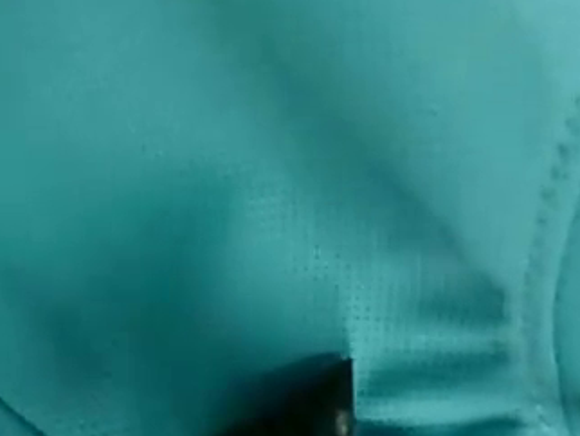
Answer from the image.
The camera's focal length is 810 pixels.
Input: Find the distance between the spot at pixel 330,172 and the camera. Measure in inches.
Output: Its depth is about 4.9 in.
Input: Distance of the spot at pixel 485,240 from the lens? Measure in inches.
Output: 4.9 in or so.
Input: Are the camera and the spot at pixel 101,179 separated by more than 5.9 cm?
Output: Yes
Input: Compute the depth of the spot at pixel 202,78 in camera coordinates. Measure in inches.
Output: Approximately 4.8 in.
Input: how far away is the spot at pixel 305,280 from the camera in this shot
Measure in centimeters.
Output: 12.6 cm.
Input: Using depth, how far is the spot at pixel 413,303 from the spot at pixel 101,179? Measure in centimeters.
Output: Around 5.0 cm, point to point.
